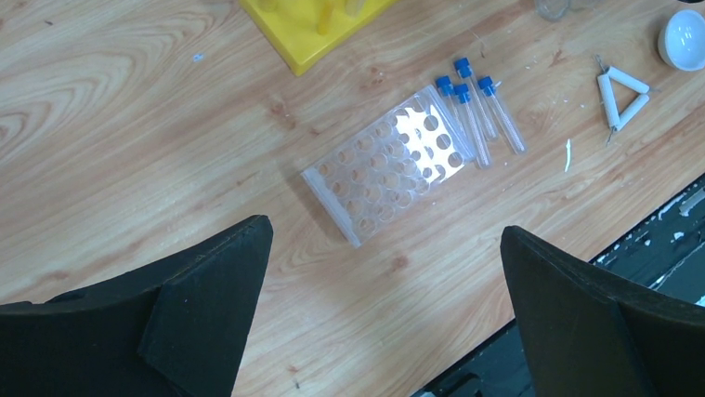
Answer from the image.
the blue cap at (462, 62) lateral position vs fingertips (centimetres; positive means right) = +6.7
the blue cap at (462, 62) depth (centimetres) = 37.4
